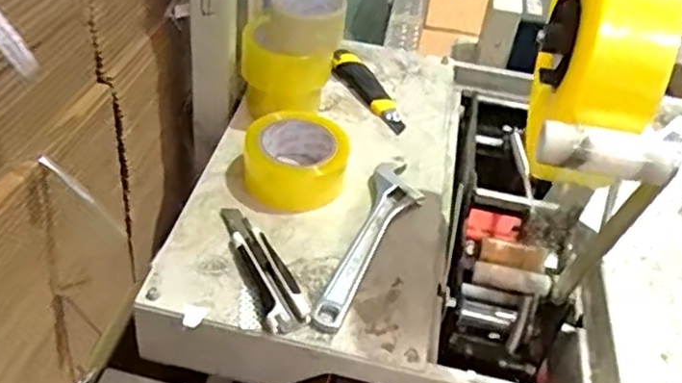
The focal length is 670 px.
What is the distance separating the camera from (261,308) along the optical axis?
60.6cm

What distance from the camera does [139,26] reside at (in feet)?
2.470

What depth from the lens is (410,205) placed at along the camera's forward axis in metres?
0.736

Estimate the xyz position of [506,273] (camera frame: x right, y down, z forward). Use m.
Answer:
(0.163, 0.081, 0.679)

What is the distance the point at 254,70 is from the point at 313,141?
0.116m

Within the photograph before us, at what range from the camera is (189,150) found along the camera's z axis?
36.75 inches

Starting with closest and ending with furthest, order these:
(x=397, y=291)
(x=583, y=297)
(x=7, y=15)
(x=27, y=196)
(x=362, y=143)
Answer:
(x=7, y=15)
(x=27, y=196)
(x=397, y=291)
(x=583, y=297)
(x=362, y=143)

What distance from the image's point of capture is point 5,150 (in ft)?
1.813

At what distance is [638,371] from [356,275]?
260mm

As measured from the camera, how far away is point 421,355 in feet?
1.951

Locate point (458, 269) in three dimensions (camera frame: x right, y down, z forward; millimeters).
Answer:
(128, 85, 748)

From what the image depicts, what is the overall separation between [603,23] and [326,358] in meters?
0.356

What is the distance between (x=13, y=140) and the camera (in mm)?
562

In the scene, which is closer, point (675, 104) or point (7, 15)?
point (7, 15)

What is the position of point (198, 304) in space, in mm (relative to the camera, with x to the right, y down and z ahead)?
(-131, 104, 611)

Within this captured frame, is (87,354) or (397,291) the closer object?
(397,291)

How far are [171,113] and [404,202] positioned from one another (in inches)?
13.83

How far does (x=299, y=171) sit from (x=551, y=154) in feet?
1.040

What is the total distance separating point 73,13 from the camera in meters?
0.625

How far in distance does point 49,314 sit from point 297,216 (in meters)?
0.275

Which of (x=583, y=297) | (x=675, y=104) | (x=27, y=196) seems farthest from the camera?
(x=675, y=104)

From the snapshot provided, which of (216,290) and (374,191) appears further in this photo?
(374,191)

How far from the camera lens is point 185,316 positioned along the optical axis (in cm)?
59.7
